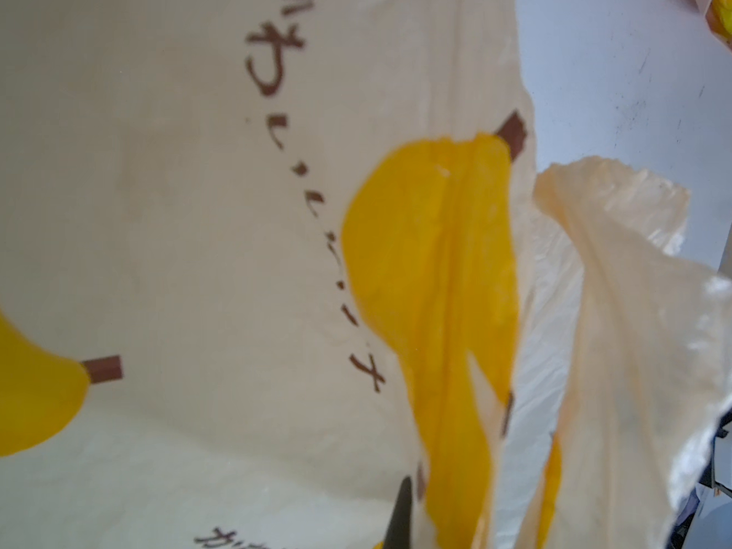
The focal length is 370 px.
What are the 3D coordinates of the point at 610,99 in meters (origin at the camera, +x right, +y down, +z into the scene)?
(0.231, -0.156, 0.320)

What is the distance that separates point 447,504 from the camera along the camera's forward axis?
2.98 inches

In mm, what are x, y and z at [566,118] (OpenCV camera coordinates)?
(180, -131, 309)

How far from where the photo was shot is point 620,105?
0.328 meters

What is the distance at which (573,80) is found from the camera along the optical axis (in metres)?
0.300

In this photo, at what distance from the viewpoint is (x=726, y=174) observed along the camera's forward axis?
17.16 inches

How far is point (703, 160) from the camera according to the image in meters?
0.405

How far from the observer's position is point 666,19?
0.317 meters

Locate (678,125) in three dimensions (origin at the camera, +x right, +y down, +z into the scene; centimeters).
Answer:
(35.2, -15.9, 36.8)

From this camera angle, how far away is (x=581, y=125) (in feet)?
1.042

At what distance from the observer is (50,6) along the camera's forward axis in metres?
0.192

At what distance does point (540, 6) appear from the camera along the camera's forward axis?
0.884ft
